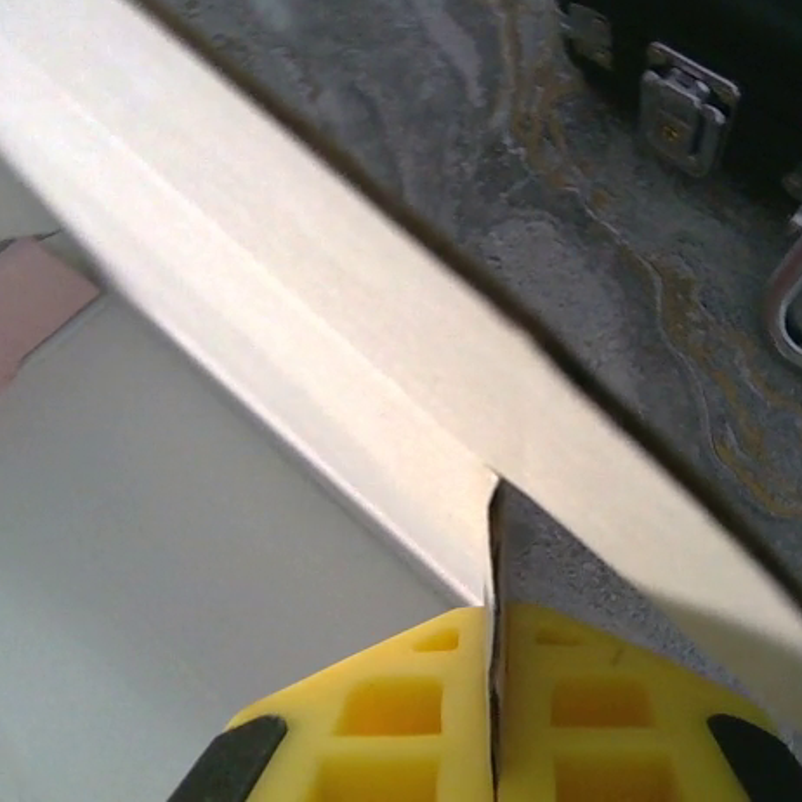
Prompt: Would the metal latch at (688, 103) make it through a 5 cm-wide passage?
Response: Yes.

Prompt: the metal latch at (688, 103) or the pink strip nearer to camera
Reply in plain English.
Response: The metal latch is nearer.

Prompt: need distance the pink strip at (25, 294) to the metal latch at (688, 103)
Answer in centimeters. Reply in plain English.
Response: About 22.6 cm apart.

